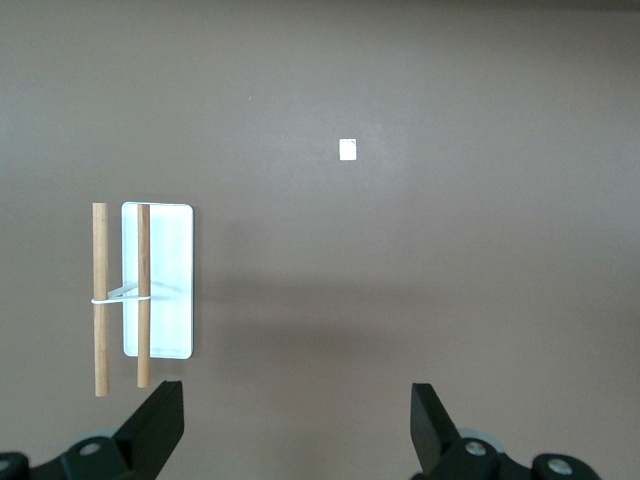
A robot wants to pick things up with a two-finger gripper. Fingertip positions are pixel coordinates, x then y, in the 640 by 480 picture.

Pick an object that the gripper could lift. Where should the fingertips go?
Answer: [[89, 310], [134, 310]]

